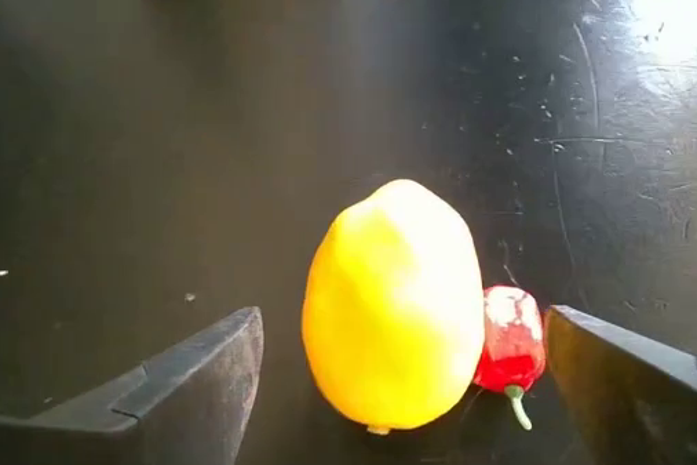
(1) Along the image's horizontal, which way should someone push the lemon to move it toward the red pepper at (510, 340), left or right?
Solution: Right.
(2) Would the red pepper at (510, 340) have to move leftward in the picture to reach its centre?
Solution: Yes.
